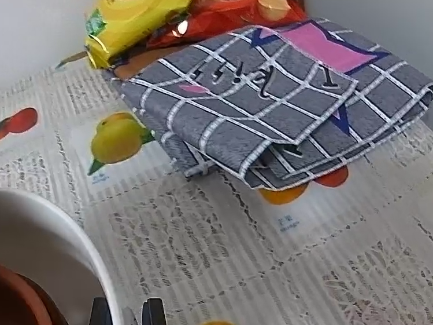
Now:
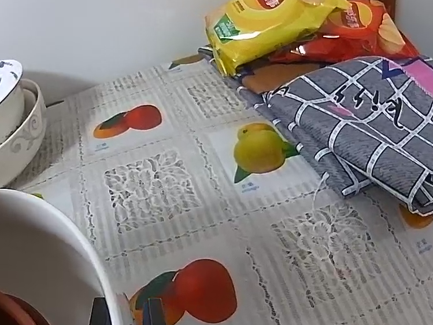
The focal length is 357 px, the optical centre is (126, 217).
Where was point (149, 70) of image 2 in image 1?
[39, 72]
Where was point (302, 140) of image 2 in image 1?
[153, 125]
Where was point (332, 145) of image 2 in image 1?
[171, 127]
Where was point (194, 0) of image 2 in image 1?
out of view
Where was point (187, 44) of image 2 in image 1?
[75, 42]
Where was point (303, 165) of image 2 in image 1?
[157, 150]
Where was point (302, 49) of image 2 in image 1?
[181, 30]
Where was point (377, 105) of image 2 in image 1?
[241, 77]
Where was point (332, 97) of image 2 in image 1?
[188, 75]
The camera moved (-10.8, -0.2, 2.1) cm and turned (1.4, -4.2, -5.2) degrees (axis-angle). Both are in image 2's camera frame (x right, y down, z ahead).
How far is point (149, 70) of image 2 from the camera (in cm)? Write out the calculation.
Match in image 1: (39, 72)
Lens distortion: too large to triangulate
Estimated depth ≈ 48.9 cm
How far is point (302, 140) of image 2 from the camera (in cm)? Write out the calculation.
Match in image 1: (153, 125)
Lens distortion: too large to triangulate
Estimated depth ≈ 29.4 cm
